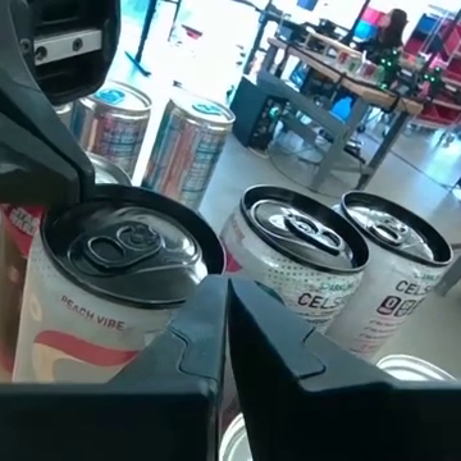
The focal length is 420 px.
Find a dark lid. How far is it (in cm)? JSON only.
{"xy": [293, 223], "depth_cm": 16.2}
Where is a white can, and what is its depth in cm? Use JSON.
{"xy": [410, 250], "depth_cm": 17.9}
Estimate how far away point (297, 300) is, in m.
0.146
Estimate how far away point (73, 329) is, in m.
0.115
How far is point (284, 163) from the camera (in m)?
3.636
